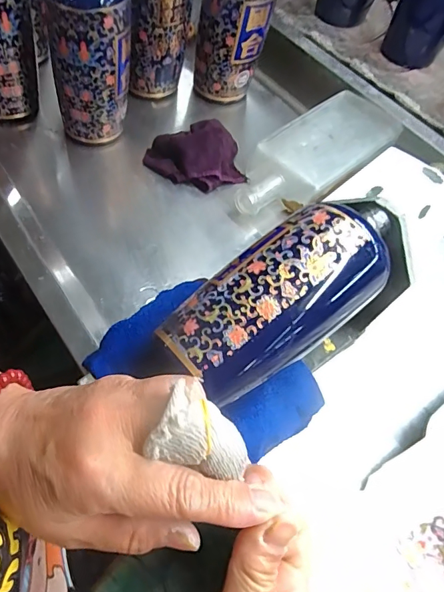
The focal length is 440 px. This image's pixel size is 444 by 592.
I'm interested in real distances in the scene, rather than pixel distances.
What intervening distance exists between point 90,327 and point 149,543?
230 millimetres

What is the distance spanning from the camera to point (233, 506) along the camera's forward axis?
18.7cm

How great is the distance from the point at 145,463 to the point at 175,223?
0.33m

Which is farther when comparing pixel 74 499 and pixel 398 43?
pixel 398 43

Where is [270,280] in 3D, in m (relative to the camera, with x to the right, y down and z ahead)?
(0.028, -0.010, 0.292)

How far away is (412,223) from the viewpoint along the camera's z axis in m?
0.48

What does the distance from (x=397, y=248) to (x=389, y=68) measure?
41.2 centimetres

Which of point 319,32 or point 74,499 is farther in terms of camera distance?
point 319,32

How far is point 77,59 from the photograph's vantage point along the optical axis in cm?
41.7

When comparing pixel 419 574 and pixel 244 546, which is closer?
pixel 244 546

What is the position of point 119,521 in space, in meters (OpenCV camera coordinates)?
(-0.046, 0.099, 0.184)

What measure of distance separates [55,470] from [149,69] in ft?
1.68

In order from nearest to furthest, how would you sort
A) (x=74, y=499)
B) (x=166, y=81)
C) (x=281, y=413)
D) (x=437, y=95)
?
(x=74, y=499)
(x=281, y=413)
(x=166, y=81)
(x=437, y=95)

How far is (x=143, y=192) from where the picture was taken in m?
0.50

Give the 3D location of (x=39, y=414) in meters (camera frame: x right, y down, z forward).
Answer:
(-0.091, 0.058, 0.200)

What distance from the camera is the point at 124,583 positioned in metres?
0.21

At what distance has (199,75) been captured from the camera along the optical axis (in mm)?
570

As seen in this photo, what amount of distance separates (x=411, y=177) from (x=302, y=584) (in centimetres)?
43.2

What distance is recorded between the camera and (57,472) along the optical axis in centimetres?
17.2

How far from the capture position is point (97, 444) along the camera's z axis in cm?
17.5

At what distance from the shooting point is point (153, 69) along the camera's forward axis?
54.2 cm

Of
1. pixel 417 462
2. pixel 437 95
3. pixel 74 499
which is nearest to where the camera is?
pixel 74 499

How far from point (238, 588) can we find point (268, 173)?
403mm
